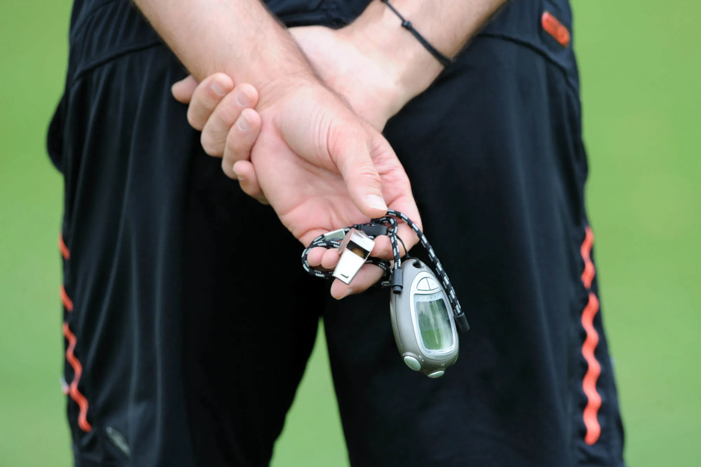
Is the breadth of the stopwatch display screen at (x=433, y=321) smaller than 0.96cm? No
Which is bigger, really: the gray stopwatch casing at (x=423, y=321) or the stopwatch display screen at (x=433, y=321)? The gray stopwatch casing
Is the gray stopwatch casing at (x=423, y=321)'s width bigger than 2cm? Yes
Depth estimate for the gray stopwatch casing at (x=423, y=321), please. 72.1cm
